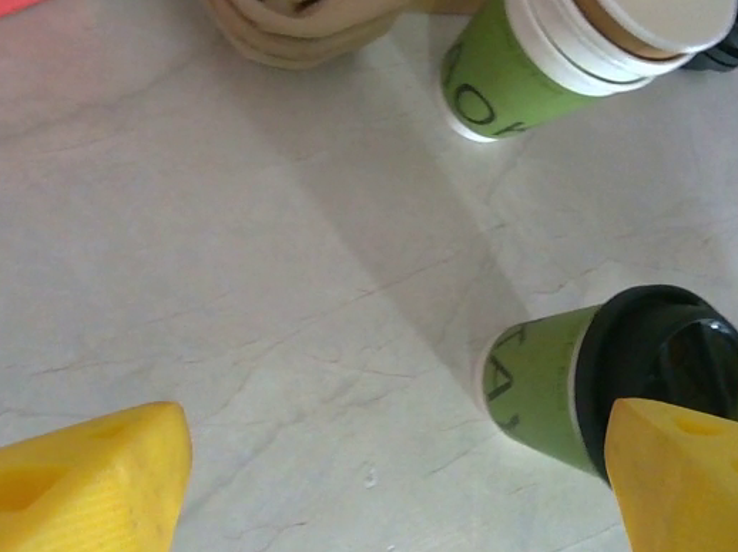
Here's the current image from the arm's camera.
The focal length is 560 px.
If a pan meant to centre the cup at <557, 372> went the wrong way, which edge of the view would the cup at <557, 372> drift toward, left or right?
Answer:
right
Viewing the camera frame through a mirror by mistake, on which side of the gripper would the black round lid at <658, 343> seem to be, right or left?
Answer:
left
